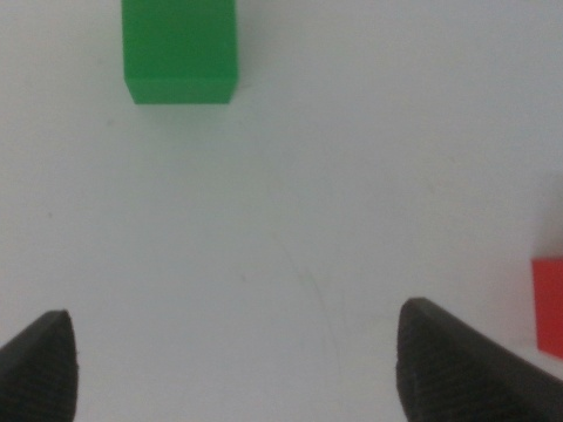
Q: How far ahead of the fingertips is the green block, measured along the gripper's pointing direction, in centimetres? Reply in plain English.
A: 15.0 centimeters ahead.
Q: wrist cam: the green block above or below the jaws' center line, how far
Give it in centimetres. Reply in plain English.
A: Shift 5.8 centimeters up to line up.
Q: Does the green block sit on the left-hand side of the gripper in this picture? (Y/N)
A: Y
